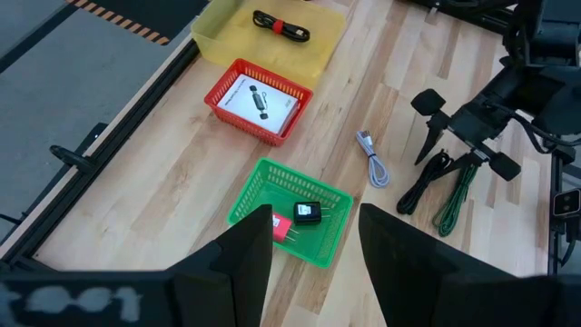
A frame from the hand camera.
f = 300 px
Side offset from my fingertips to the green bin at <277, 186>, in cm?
Left 3.7 centimeters.
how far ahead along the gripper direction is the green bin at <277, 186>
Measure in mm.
347 millimeters.
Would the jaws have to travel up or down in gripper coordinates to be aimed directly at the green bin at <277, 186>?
Down.
